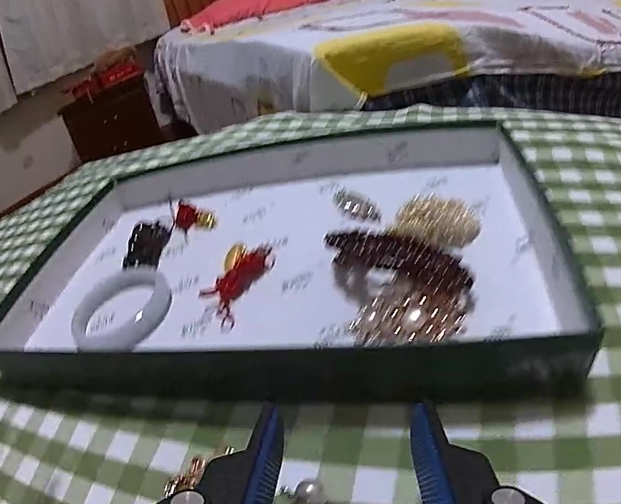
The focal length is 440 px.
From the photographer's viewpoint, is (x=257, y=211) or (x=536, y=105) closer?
(x=257, y=211)

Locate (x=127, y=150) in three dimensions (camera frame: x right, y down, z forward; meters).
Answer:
(-0.909, -0.520, 2.018)

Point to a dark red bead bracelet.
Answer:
(401, 257)

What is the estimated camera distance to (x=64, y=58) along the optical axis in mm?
1874

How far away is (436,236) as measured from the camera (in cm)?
22.5

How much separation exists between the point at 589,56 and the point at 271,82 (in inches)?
22.25

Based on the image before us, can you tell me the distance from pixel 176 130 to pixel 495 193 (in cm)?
227.6

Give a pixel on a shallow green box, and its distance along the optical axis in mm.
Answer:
(286, 372), 154 mm

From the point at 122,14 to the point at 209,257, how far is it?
7.453 ft

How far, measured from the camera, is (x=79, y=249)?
1.029 feet

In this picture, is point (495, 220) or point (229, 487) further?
point (495, 220)

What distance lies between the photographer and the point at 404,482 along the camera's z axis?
130 mm

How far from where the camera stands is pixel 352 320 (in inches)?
7.82

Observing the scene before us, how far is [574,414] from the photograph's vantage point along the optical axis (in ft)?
0.432

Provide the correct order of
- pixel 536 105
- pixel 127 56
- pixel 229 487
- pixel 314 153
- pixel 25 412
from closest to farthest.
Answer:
pixel 229 487 → pixel 25 412 → pixel 314 153 → pixel 536 105 → pixel 127 56

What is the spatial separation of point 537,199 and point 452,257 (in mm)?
59

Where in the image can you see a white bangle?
(121, 311)

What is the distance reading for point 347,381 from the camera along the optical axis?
0.501 feet

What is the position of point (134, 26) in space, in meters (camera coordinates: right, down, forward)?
(-0.933, -1.208, 1.970)

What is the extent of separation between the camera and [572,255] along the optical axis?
0.153 meters
